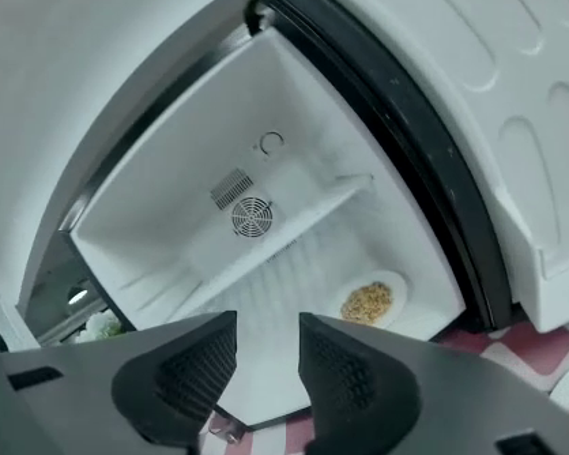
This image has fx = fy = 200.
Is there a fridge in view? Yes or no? yes
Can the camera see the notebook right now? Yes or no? no
